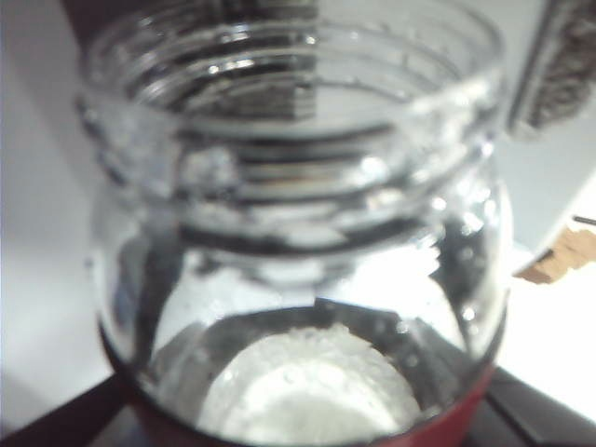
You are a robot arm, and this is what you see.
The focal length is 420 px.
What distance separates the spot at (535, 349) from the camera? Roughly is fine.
0.22 m
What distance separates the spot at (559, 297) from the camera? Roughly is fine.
0.24 m
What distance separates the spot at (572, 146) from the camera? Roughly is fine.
0.20 m
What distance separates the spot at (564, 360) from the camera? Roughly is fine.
0.22 m
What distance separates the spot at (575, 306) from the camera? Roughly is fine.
0.24 m
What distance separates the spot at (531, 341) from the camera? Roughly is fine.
0.22 m
